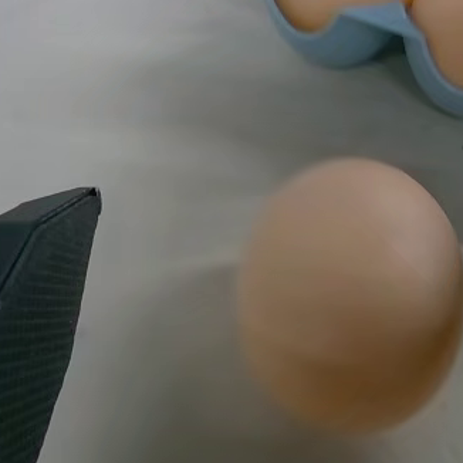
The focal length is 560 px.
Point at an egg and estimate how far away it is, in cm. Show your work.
Pixel: (354, 283)
Edges: (351, 159), (351, 432)
Apparent size = 432 - 159 = 273 px
Actual size ≈ 4.3 cm
Distance = focal length × actual size / apparent size = 560 × 4.3 / 273 = 8.8 cm
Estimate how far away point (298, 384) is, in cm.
8.4
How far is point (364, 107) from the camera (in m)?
0.162
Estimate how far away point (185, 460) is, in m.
0.093
